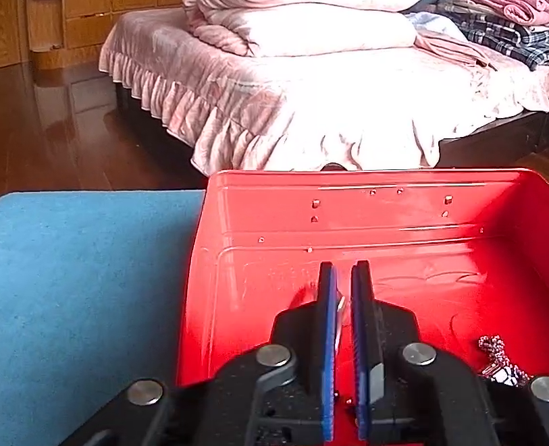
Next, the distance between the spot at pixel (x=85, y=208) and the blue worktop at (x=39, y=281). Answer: Approx. 98 mm
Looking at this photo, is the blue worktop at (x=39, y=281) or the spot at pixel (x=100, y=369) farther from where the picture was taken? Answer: The blue worktop at (x=39, y=281)
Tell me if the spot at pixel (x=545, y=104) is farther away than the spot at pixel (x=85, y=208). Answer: Yes
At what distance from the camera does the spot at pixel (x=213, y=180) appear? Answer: Approx. 265 mm
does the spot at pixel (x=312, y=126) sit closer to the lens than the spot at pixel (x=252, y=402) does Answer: No
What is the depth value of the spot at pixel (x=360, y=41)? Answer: Approx. 1111 mm
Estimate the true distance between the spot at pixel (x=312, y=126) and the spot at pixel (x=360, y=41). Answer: Approx. 430 mm
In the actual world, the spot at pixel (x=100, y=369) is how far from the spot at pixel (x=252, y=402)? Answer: Approx. 191 mm
